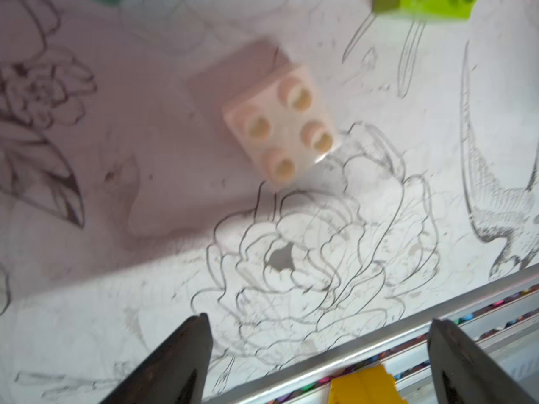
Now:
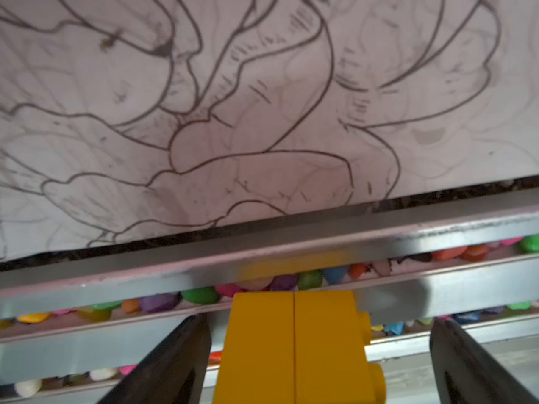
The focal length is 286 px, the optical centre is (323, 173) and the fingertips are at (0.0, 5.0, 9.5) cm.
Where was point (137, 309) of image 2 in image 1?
[276, 402]
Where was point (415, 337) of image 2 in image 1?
[412, 375]
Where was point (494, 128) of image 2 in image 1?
[438, 286]
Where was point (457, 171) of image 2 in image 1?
[425, 303]
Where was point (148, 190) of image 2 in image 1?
[303, 341]
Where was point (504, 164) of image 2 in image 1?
[441, 297]
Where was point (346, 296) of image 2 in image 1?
[380, 366]
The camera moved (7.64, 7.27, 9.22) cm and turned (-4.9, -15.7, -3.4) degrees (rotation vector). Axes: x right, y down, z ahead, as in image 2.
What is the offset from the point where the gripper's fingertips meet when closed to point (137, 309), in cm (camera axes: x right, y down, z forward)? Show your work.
In image 1: (276, 402)
Lens distortion: small
Corrected for the turn = (276, 402) rotated by (4.9, 15.7, 3.4) degrees = (343, 361)
Disparity in x = 343 - 137 = 206 px
Pixels from centre = 343 - 323 = 20 px
Depth = (focal length * move right - pixels from centre * move ahead) / disparity = (286 * 7.64 - 20 * 9.22) / 206 = (2185.04 - 184.4) / 206 = 2000.64 / 206 = 9.7 cm
Right of the camera ≈ -6.4 cm
Down from the camera ≈ 4.3 cm
From the fingertips = (right, down, depth) - fingertips = (-6.4, 4.3, 9.7) - (0.0, 5.0, 9.5) = (-6.4, -0.7, 0.2) cm
Would the fingertips close on that exact spot? no
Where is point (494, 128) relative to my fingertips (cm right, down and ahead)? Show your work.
In image 1: (438, 286)
Lens distortion: small, but non-square pixels can throw off triangulation
Estimated depth ≈ 7.7 cm
Right of the camera = (x - centre x) * depth / focal length = (494 - 323) * 7.7 / 286 = 4.6 cm
Down from the camera = (y - centre y) * depth / focal length = (128 - 173) * 7.7 / 286 = -1.2 cm
From the fingertips = (right, down, depth) - fingertips = (4.6, -1.2, 7.7) - (0.0, 5.0, 9.5) = (4.6, -6.2, -1.8) cm
Would the fingertips close on that exact spot? no
